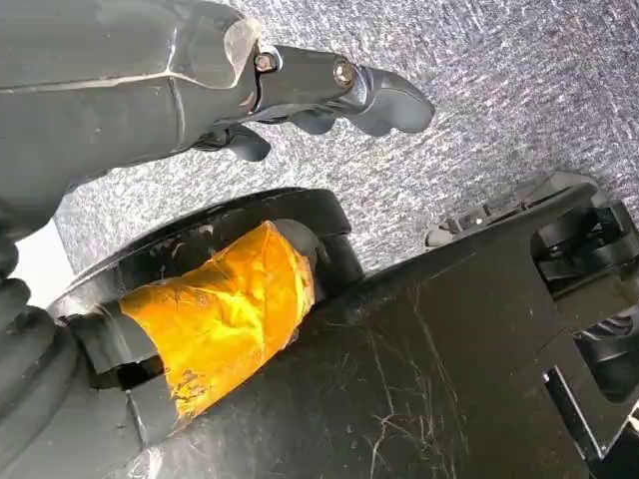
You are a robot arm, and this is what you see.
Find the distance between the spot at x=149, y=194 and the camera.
The distance from the camera to the spot at x=149, y=194 comes out to 38.1 in.
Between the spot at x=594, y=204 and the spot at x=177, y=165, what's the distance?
The 3D distance between the spot at x=594, y=204 and the spot at x=177, y=165 comes to 33.2 in.
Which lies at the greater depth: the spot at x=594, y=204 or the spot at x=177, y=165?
Of the spot at x=594, y=204 and the spot at x=177, y=165, the more distant from the viewpoint is the spot at x=177, y=165.
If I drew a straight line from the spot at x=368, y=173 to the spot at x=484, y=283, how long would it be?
The Euclidean distance from the spot at x=368, y=173 to the spot at x=484, y=283 measures 21.3 in.
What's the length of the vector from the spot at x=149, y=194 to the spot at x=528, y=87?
Between the spot at x=149, y=194 and the spot at x=528, y=87, the distance is 30.9 in.
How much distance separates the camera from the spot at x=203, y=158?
The spot at x=203, y=158 sits 33.8 in from the camera.
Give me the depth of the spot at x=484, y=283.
The range from the camera to the spot at x=484, y=283 is 5.6 in.
